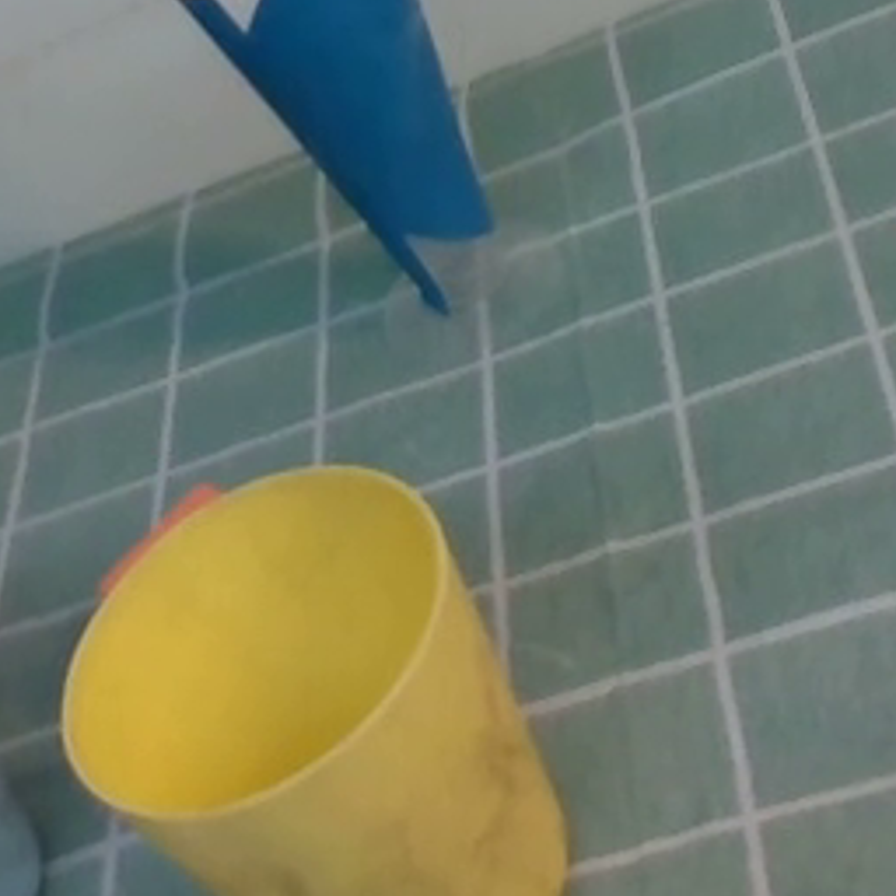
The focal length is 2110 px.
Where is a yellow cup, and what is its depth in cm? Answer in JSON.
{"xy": [292, 708], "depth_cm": 42.3}
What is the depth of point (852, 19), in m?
0.572
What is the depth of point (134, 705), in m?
0.402
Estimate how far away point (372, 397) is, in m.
0.542
